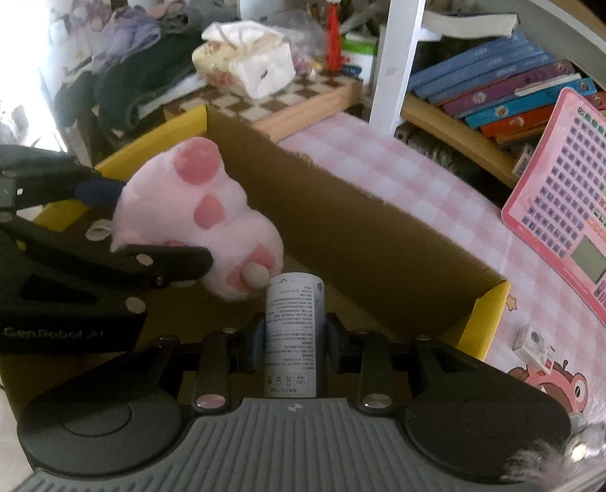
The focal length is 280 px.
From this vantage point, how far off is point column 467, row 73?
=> 0.301 metres
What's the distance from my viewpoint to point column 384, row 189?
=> 0.316 metres
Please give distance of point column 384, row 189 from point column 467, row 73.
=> 0.247 metres
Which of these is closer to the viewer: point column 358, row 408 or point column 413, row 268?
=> Point column 358, row 408
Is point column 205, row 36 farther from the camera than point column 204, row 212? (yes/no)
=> Yes
